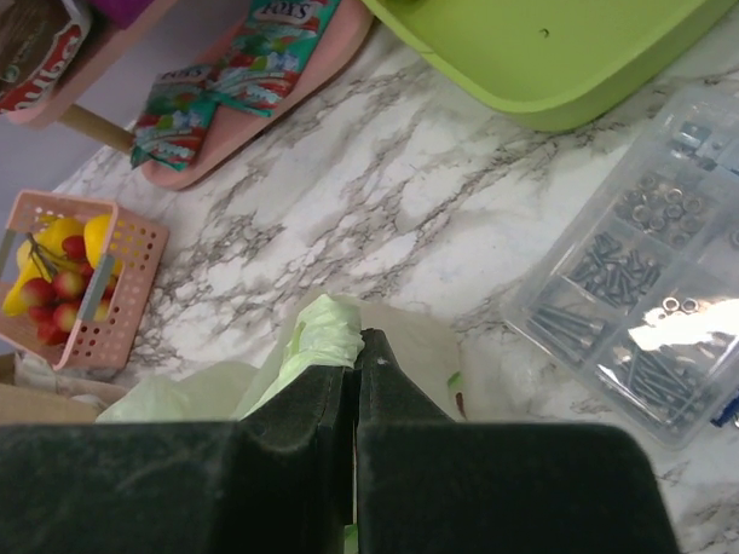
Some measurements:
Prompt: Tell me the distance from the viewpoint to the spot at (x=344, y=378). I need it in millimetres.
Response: 101mm

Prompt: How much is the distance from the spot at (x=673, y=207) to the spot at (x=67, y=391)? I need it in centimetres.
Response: 63.1cm

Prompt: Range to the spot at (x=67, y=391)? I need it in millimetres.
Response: 548mm

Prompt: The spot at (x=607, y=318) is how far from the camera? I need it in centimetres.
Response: 33.0cm

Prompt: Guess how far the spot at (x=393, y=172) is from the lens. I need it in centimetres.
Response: 47.0cm

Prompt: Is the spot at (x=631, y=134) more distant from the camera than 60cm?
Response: no

